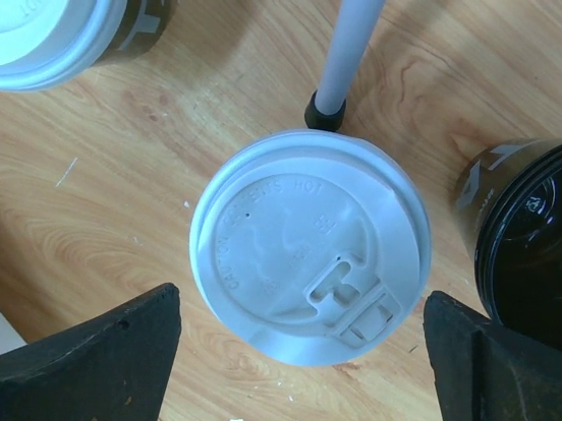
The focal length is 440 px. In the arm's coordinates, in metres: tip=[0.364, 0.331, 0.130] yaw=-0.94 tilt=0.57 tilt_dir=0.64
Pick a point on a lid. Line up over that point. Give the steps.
Lid: at (298, 234)
Spot straight below the gripper: (302, 283)
Offset right in the image ≈ -0.001 m
Offset up in the image ≈ 0.019 m
Image right, in the arm's axes = (cos(yaw), sin(yaw)) = (cos(-0.94), sin(-0.94)) = (0.590, -0.808)
Image up, in the arm's axes = (-sin(yaw), cos(yaw)) = (0.808, 0.590)
Move = offset right × image right + offset up × image up = -0.001 × (0.590, -0.808) + 0.019 × (0.808, 0.590) = (0.015, 0.012) m
Goal = tip + move = (0.364, 0.331) + (0.015, 0.012) = (0.379, 0.343) m
Length of the move = √(0.015² + 0.012²) = 0.019 m
Lined up before moving (within 0.02 m)? 0.019 < 0.02, so yes
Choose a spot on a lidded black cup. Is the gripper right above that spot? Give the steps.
Lidded black cup: at (308, 259)
Spot straight below the gripper: (302, 283)
Offset right in the image ≈ 0.003 m
Offset up in the image ≈ 0.009 m
Image right, in the arm's axes = (cos(yaw), sin(yaw)) = (cos(-0.94), sin(-0.94)) = (0.590, -0.808)
Image up, in the arm's axes = (-sin(yaw), cos(yaw)) = (0.808, 0.590)
Move = offset right × image right + offset up × image up = 0.003 × (0.590, -0.808) + 0.009 × (0.808, 0.590) = (0.009, 0.003) m
Goal = tip + move = (0.364, 0.331) + (0.009, 0.003) = (0.373, 0.334) m
Length of the move = √(0.009² + 0.003²) = 0.009 m
Lined up (within 0.02 m)? 0.009 < 0.02, so yes
